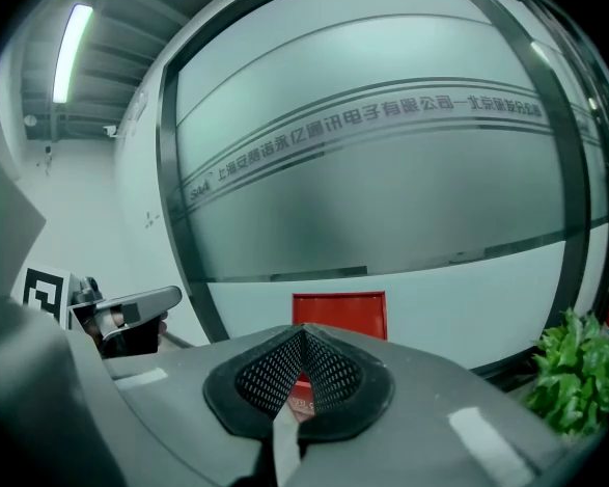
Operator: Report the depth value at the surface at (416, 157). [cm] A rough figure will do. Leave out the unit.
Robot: 39
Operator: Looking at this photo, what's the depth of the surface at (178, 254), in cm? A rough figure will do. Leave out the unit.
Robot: 75
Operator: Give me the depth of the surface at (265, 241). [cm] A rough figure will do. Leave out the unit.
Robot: 63
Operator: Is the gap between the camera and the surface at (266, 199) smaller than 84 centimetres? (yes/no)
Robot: yes
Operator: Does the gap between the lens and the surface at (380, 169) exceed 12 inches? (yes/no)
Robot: yes
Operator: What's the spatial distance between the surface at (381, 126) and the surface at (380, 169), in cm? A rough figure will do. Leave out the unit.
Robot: 15
